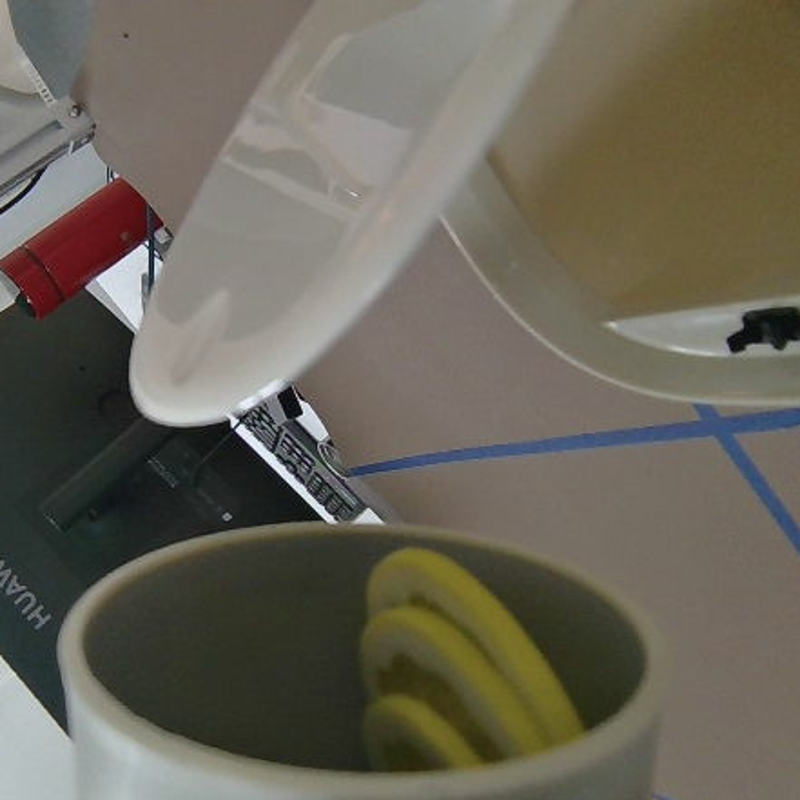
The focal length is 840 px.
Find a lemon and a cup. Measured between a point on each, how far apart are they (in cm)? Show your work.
Lemon: at (414, 575), depth ≈ 13.4 cm
Cup: at (209, 661), depth ≈ 14.6 cm
Difference in the image plane ≈ 3.8 cm
Depth difference = 14.6 − 13.4 = 1.2 cm
Total distance = √(difference in the image plane² + depth difference²) = √(3.8² + 1.2²) = 4.0 cm
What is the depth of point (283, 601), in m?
0.150
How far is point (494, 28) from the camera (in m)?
0.079
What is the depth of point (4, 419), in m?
0.873
